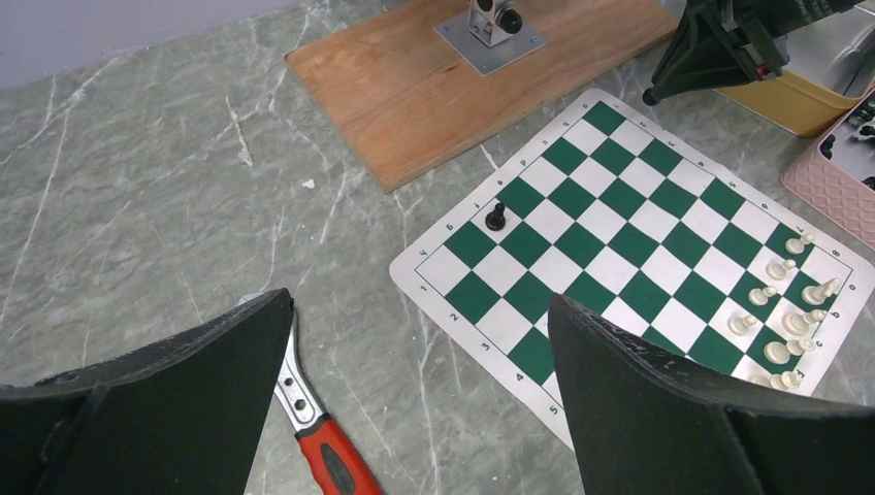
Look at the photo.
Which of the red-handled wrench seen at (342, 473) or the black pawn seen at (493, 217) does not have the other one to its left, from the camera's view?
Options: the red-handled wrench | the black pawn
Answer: the red-handled wrench
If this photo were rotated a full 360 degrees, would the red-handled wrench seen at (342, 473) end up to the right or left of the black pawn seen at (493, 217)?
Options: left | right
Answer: left
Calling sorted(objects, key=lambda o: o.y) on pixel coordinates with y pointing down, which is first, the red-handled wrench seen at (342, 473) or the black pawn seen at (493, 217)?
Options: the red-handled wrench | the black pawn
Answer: the black pawn
